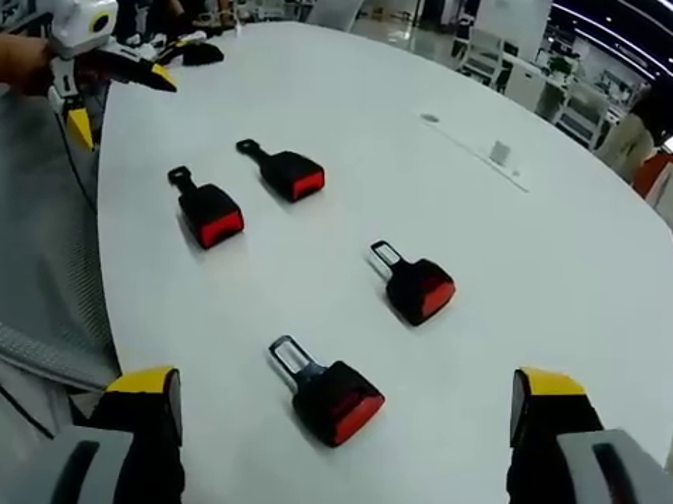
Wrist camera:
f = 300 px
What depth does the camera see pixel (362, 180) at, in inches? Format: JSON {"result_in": 16.1}
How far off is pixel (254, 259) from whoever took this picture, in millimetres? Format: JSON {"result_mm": 289}
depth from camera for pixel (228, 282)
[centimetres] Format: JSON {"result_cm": 26.6}
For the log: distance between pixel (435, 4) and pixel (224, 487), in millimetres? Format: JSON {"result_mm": 4848}
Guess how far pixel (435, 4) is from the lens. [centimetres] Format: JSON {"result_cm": 299.8}
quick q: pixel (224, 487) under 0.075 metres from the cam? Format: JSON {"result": false}
